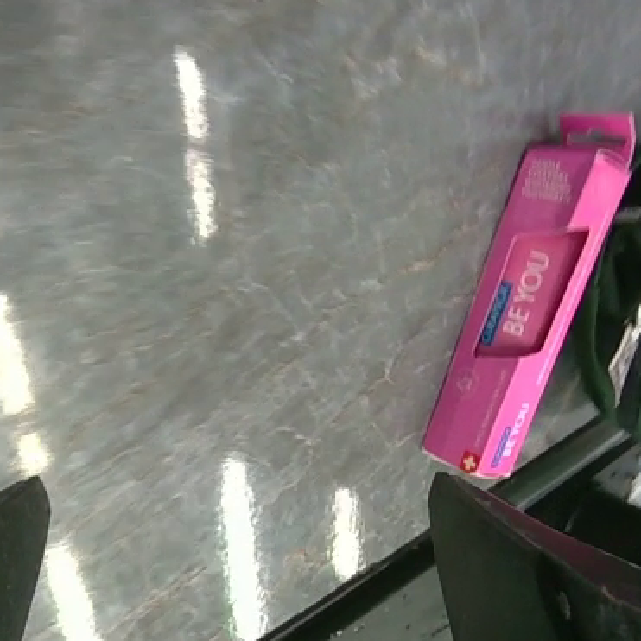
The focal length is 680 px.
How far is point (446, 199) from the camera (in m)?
0.302
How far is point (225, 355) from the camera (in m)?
0.256
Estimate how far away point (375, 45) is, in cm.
24.6
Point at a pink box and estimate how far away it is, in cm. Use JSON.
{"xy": [567, 190], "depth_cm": 30.8}
